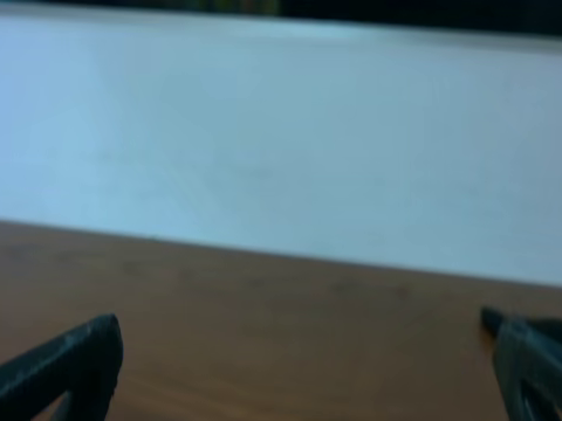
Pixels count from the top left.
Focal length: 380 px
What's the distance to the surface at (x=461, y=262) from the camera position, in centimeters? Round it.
The surface at (x=461, y=262) sits about 62 cm away.
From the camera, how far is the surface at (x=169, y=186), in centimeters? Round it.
Looks like 66 cm.
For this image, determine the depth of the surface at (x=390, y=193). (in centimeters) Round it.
Around 60 cm.
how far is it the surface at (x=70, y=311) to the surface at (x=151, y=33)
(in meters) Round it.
Estimated: 0.42 m.
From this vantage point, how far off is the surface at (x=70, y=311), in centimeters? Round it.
49 cm.
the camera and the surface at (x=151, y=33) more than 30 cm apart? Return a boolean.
true
